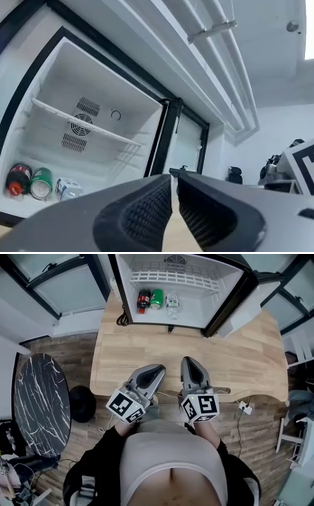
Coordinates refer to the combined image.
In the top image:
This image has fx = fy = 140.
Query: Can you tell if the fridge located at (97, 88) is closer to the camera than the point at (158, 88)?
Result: yes
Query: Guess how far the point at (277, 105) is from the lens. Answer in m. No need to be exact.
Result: The point at (277, 105) lies at roughly 2.25 metres from the camera.
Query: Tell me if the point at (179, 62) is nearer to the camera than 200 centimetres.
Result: yes
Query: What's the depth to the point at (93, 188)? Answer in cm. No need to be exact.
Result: From the viewpoint of this photo, the point at (93, 188) is 52 centimetres away.
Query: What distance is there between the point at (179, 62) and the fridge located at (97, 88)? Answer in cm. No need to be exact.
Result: The direct distance between the point at (179, 62) and the fridge located at (97, 88) works out to 102 centimetres.
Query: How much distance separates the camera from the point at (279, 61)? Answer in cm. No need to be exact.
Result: Along the camera's viewing axis, the point at (279, 61) is 192 centimetres out.
